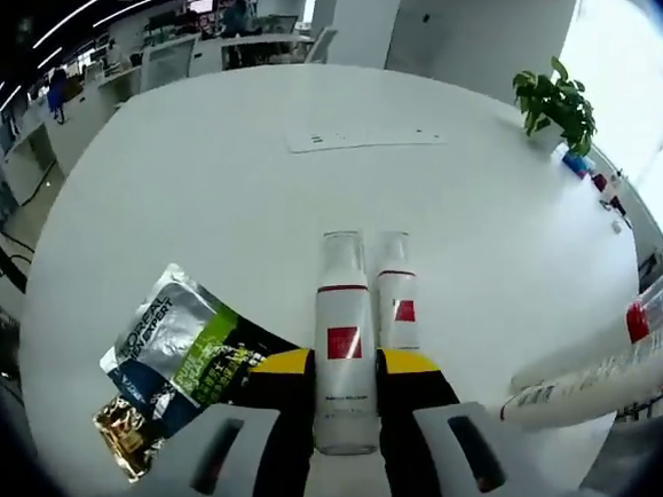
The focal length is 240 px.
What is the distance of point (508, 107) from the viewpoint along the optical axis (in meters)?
0.93

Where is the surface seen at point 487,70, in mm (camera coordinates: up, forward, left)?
(1792, 1555, -1551)

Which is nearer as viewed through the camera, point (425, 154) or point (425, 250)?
point (425, 250)

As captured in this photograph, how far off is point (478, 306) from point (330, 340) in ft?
0.52

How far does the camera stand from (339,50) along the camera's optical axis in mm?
1931

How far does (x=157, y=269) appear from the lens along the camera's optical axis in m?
0.17

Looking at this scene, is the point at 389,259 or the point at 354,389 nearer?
the point at 354,389

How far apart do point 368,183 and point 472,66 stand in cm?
271.9

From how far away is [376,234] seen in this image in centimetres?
22.3

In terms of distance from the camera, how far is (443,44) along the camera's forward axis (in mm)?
1802

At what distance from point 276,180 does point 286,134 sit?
10.9 cm

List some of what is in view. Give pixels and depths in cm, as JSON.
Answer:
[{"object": "desk", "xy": [202, 171], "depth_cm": 25.4}]

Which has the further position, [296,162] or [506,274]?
[296,162]

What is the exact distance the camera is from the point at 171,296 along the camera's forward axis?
0.526 ft

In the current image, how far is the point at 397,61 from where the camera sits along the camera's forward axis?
2.50 meters

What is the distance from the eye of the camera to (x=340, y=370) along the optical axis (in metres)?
0.09

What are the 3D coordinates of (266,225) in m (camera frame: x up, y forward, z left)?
(0.021, 0.216, 0.060)

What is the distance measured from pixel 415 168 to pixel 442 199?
6.2 centimetres
